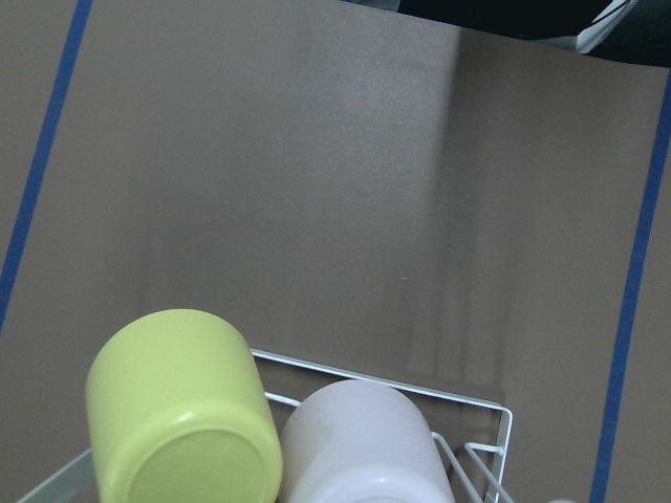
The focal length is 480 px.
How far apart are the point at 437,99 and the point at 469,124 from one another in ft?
0.090

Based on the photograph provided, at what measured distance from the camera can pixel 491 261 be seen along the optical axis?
322 mm

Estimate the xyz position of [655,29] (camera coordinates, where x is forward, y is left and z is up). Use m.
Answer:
(0.401, -0.265, 0.183)

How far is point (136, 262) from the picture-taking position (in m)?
0.314

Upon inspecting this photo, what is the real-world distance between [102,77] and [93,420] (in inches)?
9.48

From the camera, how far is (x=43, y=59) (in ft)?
1.056

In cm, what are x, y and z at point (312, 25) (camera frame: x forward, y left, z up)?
(33.0, 1.6, 15.3)

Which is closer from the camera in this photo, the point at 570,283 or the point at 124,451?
the point at 124,451

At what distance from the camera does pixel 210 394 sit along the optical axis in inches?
6.29

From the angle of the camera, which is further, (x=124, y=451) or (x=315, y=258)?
(x=315, y=258)

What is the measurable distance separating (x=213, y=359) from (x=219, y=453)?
3.9cm

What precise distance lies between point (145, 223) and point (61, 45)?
0.134 meters

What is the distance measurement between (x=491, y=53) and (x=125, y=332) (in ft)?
0.946

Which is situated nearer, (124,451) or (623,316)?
(124,451)

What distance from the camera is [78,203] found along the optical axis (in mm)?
315

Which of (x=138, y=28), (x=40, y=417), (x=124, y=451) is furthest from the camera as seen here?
(x=138, y=28)

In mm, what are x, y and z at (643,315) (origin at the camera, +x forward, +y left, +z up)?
(322, -204, -44)

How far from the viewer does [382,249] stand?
32.0 cm

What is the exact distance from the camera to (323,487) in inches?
6.05

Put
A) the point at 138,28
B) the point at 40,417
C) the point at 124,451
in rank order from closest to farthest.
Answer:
the point at 124,451 → the point at 40,417 → the point at 138,28

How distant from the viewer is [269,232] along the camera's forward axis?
12.53 inches

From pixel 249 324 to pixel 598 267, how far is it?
0.769ft

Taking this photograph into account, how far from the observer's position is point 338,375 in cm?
31.1
